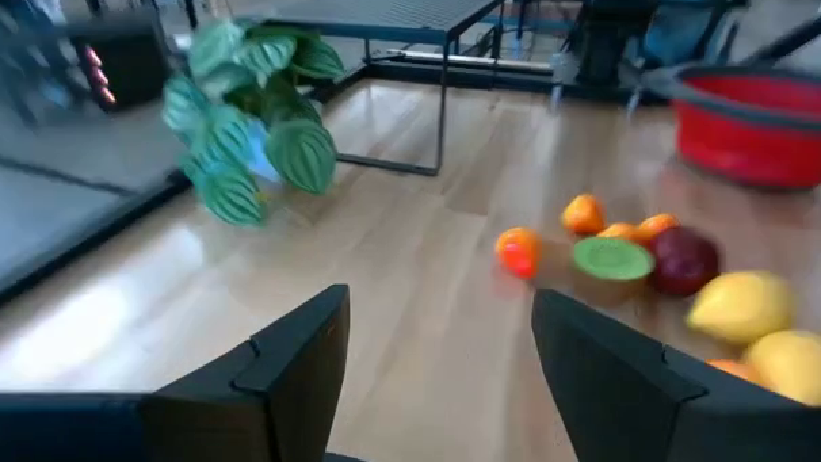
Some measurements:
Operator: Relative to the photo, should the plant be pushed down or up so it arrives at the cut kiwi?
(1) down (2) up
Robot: (1)
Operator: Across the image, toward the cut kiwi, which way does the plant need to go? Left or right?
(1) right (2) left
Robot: (1)
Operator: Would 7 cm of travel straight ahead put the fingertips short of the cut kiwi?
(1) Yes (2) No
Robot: (1)
